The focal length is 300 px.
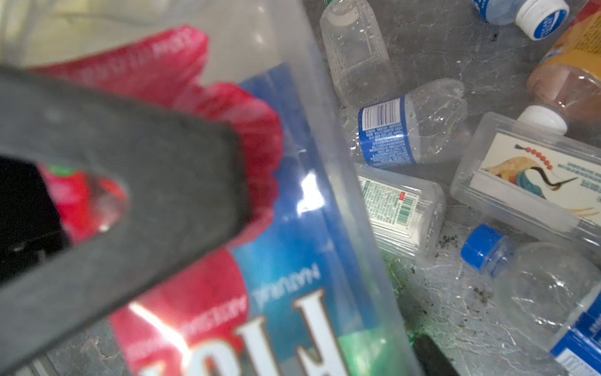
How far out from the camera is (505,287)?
183mm

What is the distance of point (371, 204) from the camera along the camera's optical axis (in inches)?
8.74

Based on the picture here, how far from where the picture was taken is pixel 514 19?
0.797 feet

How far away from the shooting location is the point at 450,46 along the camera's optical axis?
28.9cm

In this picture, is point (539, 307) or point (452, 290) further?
point (452, 290)

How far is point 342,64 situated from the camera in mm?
279

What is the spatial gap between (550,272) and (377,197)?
114 millimetres

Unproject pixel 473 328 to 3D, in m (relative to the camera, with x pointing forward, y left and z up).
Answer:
(0.217, -0.132, -0.100)

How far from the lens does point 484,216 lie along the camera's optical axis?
0.23m

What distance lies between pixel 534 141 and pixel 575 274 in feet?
0.25

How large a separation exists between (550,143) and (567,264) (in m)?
0.07

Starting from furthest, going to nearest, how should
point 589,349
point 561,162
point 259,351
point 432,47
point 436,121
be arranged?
point 432,47
point 436,121
point 561,162
point 589,349
point 259,351

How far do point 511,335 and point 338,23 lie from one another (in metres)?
0.30

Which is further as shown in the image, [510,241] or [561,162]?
[510,241]

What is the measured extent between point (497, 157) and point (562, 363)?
0.12m

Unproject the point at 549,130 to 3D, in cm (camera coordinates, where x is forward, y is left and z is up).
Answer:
(19.1, -17.6, 3.8)

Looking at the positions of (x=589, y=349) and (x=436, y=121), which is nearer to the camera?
(x=589, y=349)

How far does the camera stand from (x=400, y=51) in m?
0.32

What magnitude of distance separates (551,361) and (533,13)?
244 millimetres

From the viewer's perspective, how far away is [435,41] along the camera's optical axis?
0.30 meters

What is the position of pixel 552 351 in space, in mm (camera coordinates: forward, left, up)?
(160, -146, -88)

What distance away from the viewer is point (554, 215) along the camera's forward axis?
16.2 centimetres

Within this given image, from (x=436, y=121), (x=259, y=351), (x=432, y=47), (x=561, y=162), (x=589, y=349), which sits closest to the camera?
(x=259, y=351)
